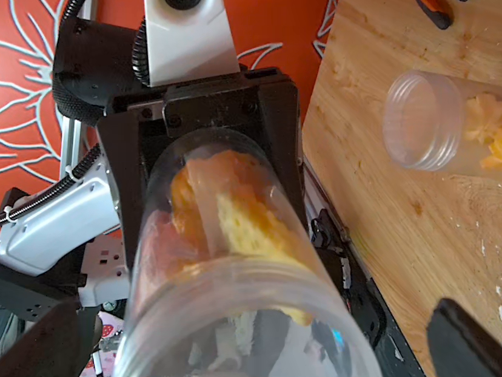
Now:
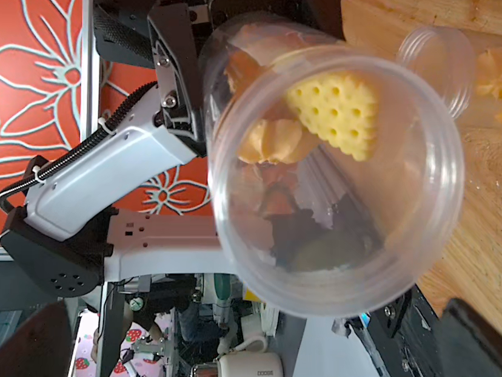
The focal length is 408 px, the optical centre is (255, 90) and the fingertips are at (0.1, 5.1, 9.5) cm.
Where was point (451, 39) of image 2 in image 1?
[440, 87]
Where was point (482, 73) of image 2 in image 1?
[469, 119]
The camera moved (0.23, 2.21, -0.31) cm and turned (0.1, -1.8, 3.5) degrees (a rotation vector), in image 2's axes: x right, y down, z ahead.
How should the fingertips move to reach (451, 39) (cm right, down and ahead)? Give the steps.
Same point in image 1: (440, 87)
Lens distortion: small, but non-square pixels can throw off triangulation
Depth by eye: about 26.5 cm
Right of the camera: about 12.8 cm
Down from the camera: about -3.0 cm
Offset = (right, down, depth) - fingertips = (12.8, -3.0, 26.5) - (0.1, 5.1, 9.5) = (12.7, -8.1, 17.0) cm
Between the fingers? no
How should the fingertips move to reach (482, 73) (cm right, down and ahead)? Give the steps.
Same point in image 1: (469, 119)
Lens distortion: small, but non-square pixels can throw off triangulation
Depth by eye: about 26.1 cm
Right of the camera = (x - centre x) * depth / focal length = (482 - 255) * 26.1 / 408 = 14.5 cm
Down from the camera = (y - centre y) * depth / focal length = (73 - 90) * 26.1 / 408 = -1.1 cm
Offset = (right, down, depth) - fingertips = (14.5, -1.1, 26.1) - (0.1, 5.1, 9.5) = (14.4, -6.2, 16.6) cm
Between the fingers? no
